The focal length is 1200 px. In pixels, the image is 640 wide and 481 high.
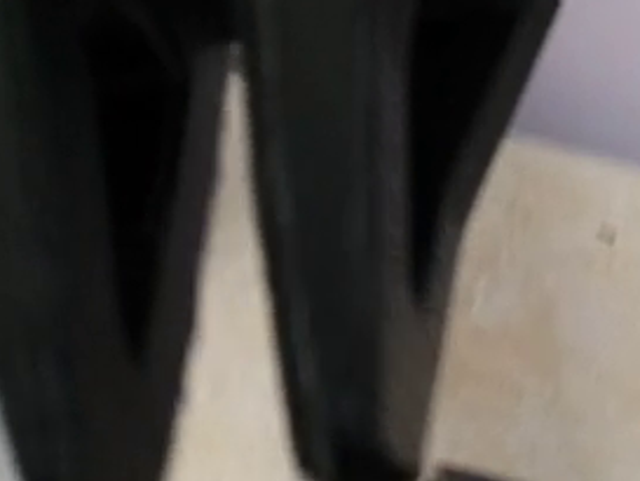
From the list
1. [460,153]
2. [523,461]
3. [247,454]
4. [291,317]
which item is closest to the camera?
[291,317]

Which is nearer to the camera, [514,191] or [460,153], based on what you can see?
[460,153]

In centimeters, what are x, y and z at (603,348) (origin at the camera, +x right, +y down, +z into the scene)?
(13.4, 5.0, 55.5)

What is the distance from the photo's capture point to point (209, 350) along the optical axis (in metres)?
0.489

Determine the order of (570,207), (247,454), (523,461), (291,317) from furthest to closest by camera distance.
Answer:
(570,207)
(523,461)
(247,454)
(291,317)

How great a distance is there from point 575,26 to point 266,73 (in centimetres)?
67.7

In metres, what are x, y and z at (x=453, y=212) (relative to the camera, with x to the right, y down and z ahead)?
(0.012, -0.002, 0.104)

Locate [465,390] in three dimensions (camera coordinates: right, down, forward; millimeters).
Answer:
(62, 64, 505)

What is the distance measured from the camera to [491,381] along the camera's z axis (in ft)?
1.689

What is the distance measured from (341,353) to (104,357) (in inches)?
0.86

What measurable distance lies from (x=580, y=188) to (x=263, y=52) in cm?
62.0

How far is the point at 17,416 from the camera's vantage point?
0.271ft

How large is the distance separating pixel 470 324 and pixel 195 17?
1.382 feet

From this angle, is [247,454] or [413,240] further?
[247,454]

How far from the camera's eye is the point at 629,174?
71.2 cm

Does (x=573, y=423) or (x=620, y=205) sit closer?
(x=573, y=423)

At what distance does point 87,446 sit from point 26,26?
3.1 cm

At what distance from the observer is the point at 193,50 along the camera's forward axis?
13.5cm

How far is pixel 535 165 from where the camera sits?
2.266ft

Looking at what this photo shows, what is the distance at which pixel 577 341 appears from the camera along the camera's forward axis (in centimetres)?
55.4

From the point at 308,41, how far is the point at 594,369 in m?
0.482

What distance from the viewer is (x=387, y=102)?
8.4 centimetres

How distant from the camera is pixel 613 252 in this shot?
2.065 feet
